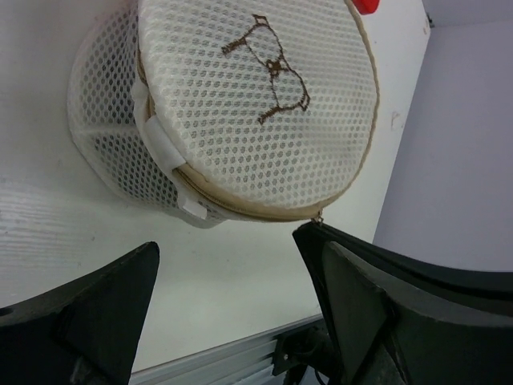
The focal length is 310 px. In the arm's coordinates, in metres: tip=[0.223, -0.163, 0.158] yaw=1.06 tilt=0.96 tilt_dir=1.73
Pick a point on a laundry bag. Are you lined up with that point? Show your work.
Laundry bag: pixel (216, 111)
Where the gripper would land, going straight down: (110, 189)
Error right in the picture ~ 0.001 m
Error up in the picture ~ 0.061 m
Picture right, in the arm's axes = (cos(yaw), sin(yaw)) = (cos(1.06), sin(1.06)) = (0.489, 0.872)
Picture up, in the arm's axes = (-sin(yaw), cos(yaw)) = (-0.872, 0.489)
Move = error right * picture right + error up * picture up = 0.001 * (0.489, 0.872) + 0.061 * (-0.872, 0.489) = (-0.053, 0.031) m
Goal = tip + move = (0.223, -0.163) + (-0.053, 0.031) = (0.170, -0.132) m
Length of the move = sqrt((-0.053)**2 + 0.031**2) = 0.061 m
Lined up (within 0.02 m)? 0.061 >= 0.02, so no
